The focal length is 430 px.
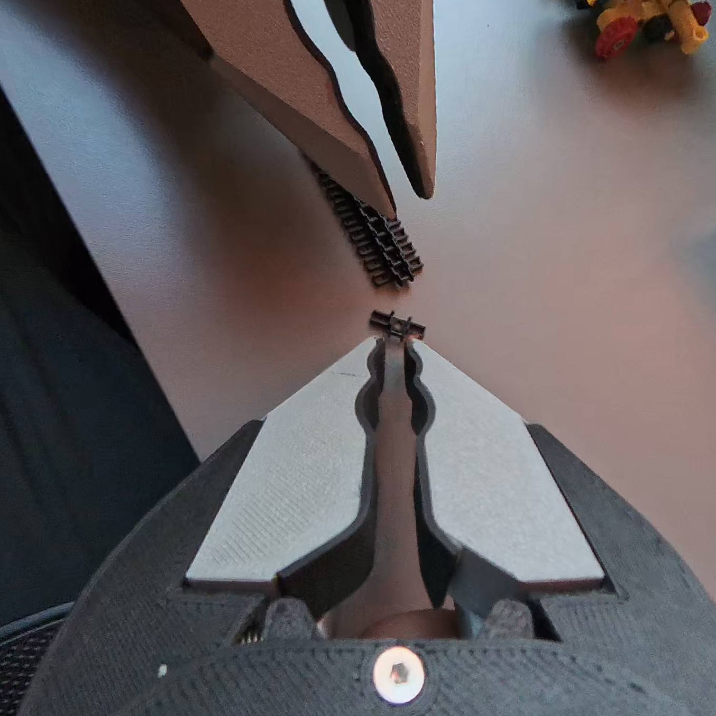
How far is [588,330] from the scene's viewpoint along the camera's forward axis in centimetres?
17.0

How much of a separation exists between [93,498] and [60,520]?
1.6cm

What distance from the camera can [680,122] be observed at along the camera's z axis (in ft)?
0.66

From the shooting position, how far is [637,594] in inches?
2.23

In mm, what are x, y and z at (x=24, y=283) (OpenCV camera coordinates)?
(-198, -43, 283)

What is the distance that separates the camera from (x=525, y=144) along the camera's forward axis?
18.8cm

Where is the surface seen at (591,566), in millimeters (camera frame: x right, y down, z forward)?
(37, 33, 61)

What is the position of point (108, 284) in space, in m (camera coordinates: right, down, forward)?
(-0.082, -0.023, 0.154)

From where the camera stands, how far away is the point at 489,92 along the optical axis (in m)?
0.19

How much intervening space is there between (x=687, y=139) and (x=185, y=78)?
22.8 centimetres

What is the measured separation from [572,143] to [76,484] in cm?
29.1

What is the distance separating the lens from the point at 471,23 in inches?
7.89

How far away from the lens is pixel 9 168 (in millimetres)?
331

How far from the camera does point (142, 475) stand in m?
0.23

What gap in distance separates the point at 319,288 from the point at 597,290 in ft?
0.39

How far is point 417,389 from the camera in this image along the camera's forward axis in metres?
0.11

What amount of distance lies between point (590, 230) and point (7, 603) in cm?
31.1
